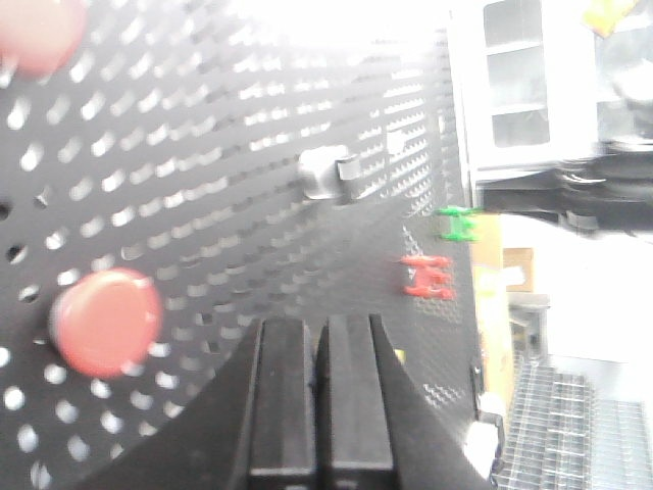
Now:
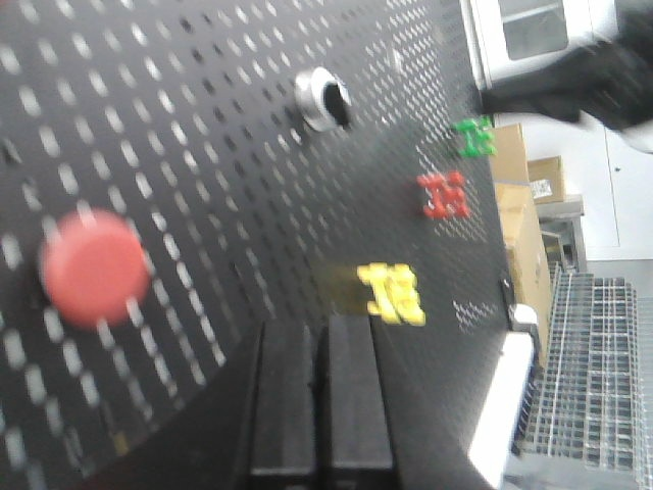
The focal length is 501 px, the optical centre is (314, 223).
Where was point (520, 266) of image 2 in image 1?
[488, 352]
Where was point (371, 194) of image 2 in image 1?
[358, 269]
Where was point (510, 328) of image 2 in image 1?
[477, 417]
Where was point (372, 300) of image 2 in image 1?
hidden
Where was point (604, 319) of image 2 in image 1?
[562, 416]
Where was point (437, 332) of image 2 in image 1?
hidden
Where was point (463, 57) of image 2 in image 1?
[450, 147]
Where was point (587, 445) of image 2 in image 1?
out of view
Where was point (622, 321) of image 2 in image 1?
[579, 420]
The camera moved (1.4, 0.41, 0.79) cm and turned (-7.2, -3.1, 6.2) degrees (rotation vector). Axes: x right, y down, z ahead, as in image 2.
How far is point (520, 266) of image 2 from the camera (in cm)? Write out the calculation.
In image 1: (488, 352)
Lens distortion: small
Without the rotation = (488, 352) rotated by (7.2, 3.1, -6.2) degrees = (524, 268)
Shift in x = 524 - 520 = 4 px, too small to triangulate
Depth by eye: about 142.5 cm
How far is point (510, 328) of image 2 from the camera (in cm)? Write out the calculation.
In image 1: (477, 417)
Lens distortion: small
Without the rotation = (477, 417) rotated by (7.2, 3.1, -6.2) degrees = (517, 331)
Shift in x = 517 - 510 = 7 px, too small to triangulate
Depth by eye: about 76.7 cm
